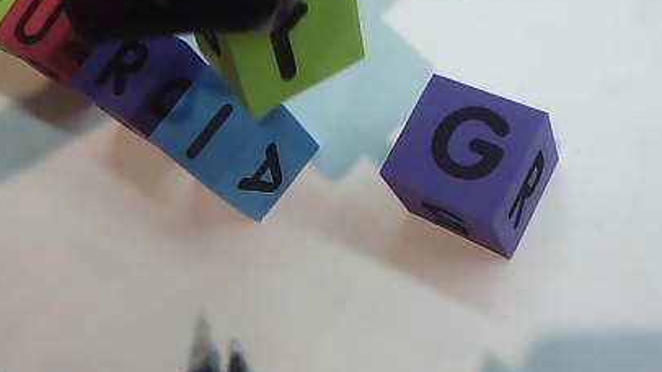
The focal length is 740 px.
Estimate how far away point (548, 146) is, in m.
0.307
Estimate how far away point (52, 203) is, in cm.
42.8
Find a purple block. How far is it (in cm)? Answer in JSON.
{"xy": [473, 157], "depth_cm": 29.4}
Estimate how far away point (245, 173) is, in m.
0.363
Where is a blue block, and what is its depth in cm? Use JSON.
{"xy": [242, 157], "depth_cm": 36.0}
